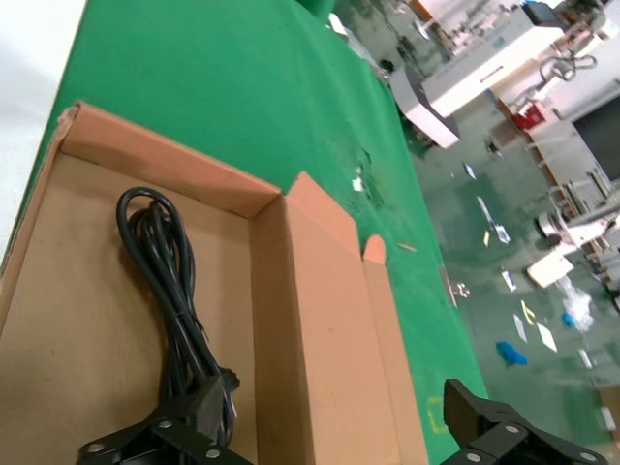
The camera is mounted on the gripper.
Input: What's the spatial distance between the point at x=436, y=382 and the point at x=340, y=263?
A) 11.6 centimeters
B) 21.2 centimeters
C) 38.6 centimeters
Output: B) 21.2 centimeters
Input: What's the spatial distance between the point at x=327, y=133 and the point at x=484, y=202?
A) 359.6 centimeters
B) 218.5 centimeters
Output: A) 359.6 centimeters
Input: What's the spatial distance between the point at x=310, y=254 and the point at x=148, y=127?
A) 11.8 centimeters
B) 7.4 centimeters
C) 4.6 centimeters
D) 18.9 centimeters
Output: D) 18.9 centimeters
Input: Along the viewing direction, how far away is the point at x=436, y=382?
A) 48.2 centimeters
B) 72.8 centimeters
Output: A) 48.2 centimeters
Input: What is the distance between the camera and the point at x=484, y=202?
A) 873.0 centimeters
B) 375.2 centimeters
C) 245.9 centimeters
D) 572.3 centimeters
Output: B) 375.2 centimeters
